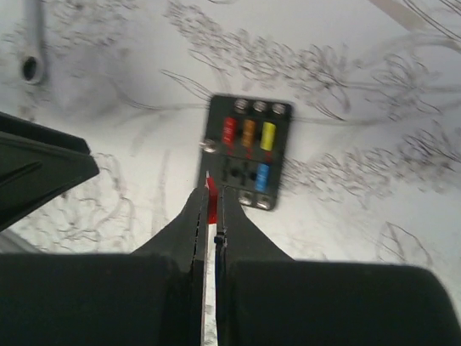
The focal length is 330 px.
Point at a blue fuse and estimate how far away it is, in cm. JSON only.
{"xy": [261, 178], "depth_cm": 25.3}
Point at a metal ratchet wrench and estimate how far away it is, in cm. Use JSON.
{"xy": [33, 65], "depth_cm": 36.0}
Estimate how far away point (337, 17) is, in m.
0.249
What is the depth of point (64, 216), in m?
0.346
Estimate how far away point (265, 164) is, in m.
0.254
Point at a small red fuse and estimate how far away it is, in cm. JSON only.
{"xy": [229, 124], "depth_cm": 26.5}
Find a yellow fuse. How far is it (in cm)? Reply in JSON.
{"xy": [269, 128], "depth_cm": 25.4}
